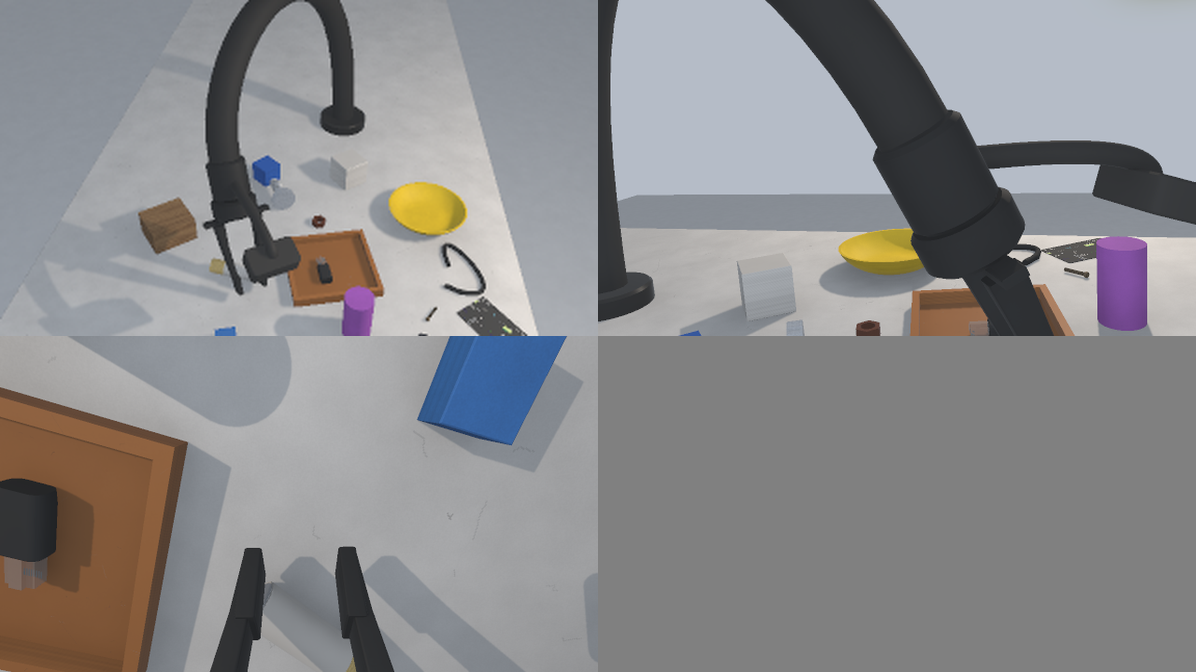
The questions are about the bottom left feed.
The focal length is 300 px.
In this image, is the tray located at x=89, y=538 less than 7 inches from the tips of the fingers? True or false?
True.
Does the TCP fall short of the block located at x=488, y=384 after 0.37 inches along its heading? True or false?
True.
L/R offset to the block located at x=488, y=384 from the tips?
Right 2.3 inches.
